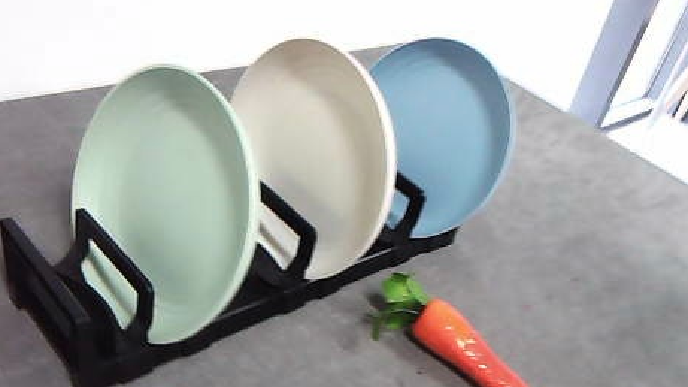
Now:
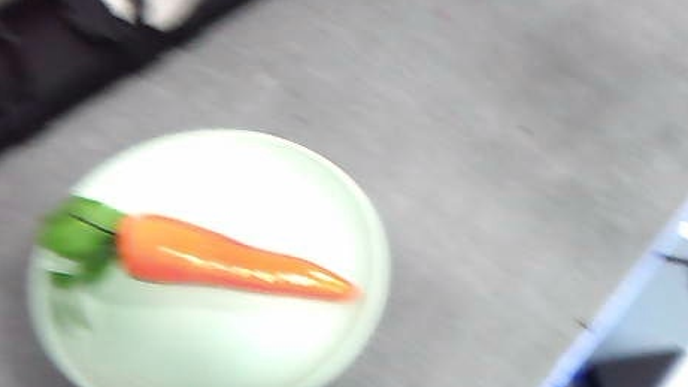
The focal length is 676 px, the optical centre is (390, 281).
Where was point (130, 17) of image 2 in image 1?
[292, 272]
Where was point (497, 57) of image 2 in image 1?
[575, 351]
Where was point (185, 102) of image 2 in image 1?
[322, 346]
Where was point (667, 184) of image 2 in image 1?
out of view
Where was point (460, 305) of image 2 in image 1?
out of view
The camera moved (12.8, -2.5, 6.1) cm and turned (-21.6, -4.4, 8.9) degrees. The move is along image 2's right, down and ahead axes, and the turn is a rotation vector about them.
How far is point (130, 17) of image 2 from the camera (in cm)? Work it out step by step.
Match in image 1: (292, 272)
Lens distortion: small
Corrected for the turn = (292, 272) rotated by (21.6, 4.4, -8.9) degrees = (318, 18)
Shift in x = 318 - 130 = 188 px
Pixels from centre = 318 - 390 = -72 px
Depth = (focal length * move right - pixels from centre * move ahead) / shift = (676 * 12.8 - (-72) * 6.1) / 188 = (8652.8 - (-439.2)) / 188 = 9092 / 188 = 48.4 cm
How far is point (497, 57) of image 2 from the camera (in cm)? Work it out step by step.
Match in image 1: (575, 351)
Lens distortion: small
Corrected for the turn = (575, 351) rotated by (21.6, 4.4, -8.9) degrees = (630, 54)
Shift in x = 630 - 497 = 133 px
Pixels from centre = 630 - 390 = 240 px
Depth = (focal length * move right - pixels from centre * move ahead) / shift = (676 * 12.8 - 240 * 6.1) / 133 = (8652.8 - 1464) / 133 = 7188.8 / 133 = 54.1 cm
